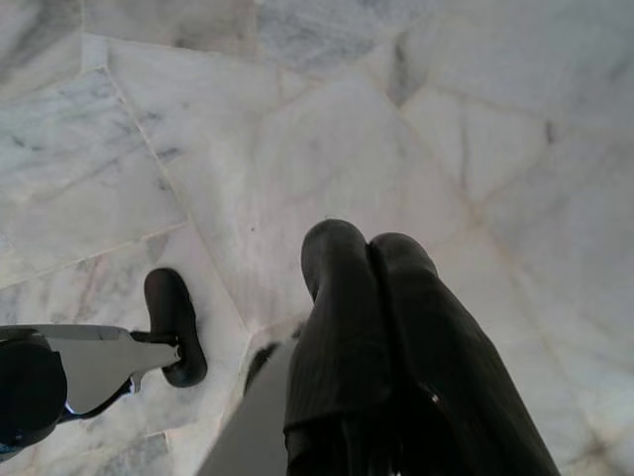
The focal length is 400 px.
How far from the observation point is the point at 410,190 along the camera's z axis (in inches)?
23.57

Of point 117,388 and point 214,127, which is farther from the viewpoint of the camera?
point 214,127

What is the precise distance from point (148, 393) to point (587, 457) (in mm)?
674

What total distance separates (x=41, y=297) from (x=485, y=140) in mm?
749

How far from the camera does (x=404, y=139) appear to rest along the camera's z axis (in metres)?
0.60

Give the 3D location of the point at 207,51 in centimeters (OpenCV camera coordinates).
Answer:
(-17.5, -28.5, 61.7)

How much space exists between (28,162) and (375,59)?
58.4 cm

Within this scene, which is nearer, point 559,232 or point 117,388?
point 117,388

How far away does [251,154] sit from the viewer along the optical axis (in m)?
0.62

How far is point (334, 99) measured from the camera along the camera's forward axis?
0.61m

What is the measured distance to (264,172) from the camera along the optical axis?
0.61 meters

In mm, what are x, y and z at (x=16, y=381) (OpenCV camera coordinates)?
(-239, 116, 311)

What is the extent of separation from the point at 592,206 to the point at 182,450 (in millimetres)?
730

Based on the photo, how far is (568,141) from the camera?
58.0 centimetres

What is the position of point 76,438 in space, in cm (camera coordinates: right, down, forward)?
(-40.2, 33.8, 65.3)

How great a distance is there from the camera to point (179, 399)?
0.63 m

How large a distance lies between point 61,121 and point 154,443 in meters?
0.54

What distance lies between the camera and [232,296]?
0.62 metres

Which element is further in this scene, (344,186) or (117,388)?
(344,186)

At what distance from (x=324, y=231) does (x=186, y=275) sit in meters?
0.58

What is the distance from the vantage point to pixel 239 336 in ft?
2.04
